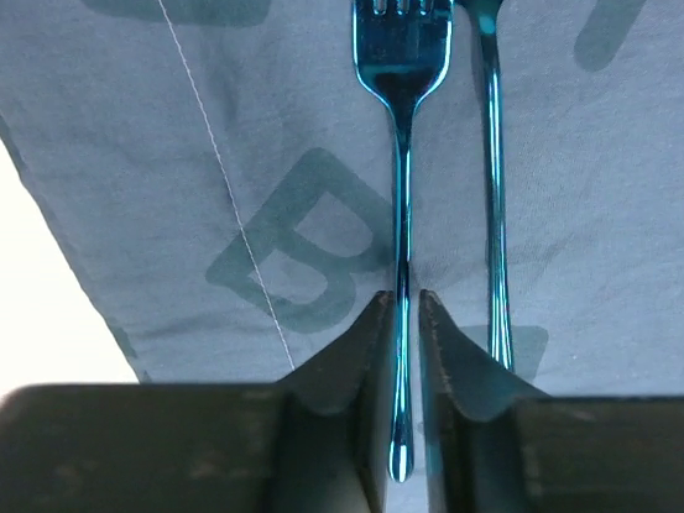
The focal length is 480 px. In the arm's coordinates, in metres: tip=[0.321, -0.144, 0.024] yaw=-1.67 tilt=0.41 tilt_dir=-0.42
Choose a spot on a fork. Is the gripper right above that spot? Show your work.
Fork: at (400, 37)
Going straight down, the gripper lands at: (403, 295)
Offset right in the picture ≈ -0.001 m
Offset up in the picture ≈ 0.076 m
Picture right, in the arm's axes = (cos(yaw), sin(yaw)) = (cos(-1.67), sin(-1.67)) = (-0.099, -0.995)
Picture up, in the arm's axes = (-sin(yaw), cos(yaw)) = (0.995, -0.099)
Move = offset right × picture right + offset up × picture up = -0.001 × (-0.099, -0.995) + 0.076 × (0.995, -0.099) = (0.076, -0.007) m
Goal = tip + move = (0.321, -0.144) + (0.076, -0.007) = (0.397, -0.151) m
Distance to move = √(0.076² + (-0.007)²) = 0.076 m
Lined up (within 0.02 m)? 0.076 ≥ 0.02, so no
